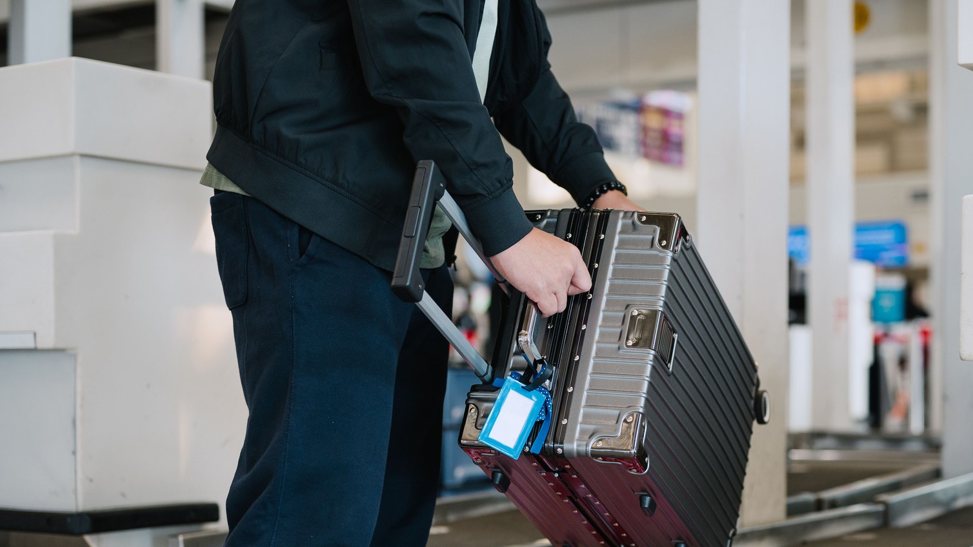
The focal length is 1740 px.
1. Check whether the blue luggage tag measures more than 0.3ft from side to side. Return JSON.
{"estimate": false}
